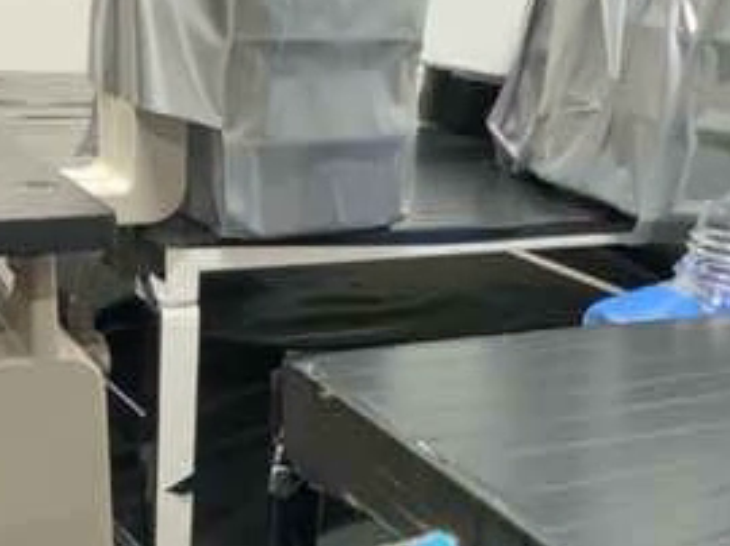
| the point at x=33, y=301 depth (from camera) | 39.4 cm |
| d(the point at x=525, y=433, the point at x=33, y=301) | 18.9 cm |
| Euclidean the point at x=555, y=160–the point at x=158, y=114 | 21.3 cm |
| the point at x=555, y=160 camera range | 56.0 cm |
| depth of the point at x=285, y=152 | 43.6 cm |
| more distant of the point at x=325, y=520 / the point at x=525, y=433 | The point at x=325, y=520 |
